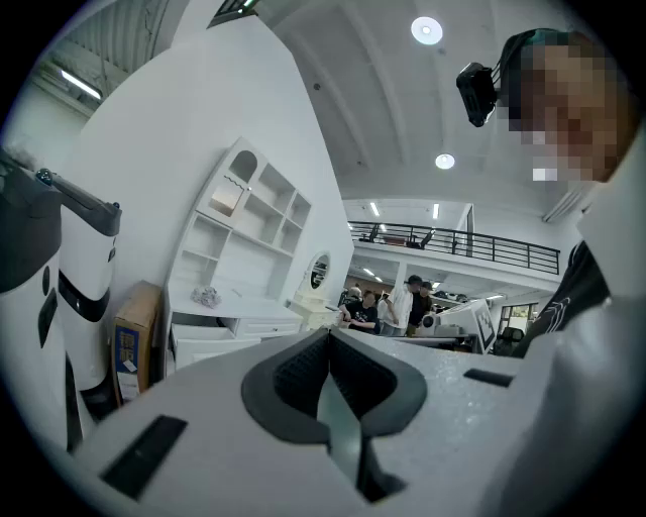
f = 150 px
Question: What's the depth of the surface at [360, 120] in this frame?
Answer: The depth is 355 cm.

Question: What's the depth of the drawer @ [205, 345] in this frame?
Answer: The depth is 64 cm.

Question: What's the depth of the surface at [429, 267] in this frame?
Answer: The depth is 394 cm.

Question: What's the depth of the surface at [279, 140] in this frame?
Answer: The depth is 142 cm.

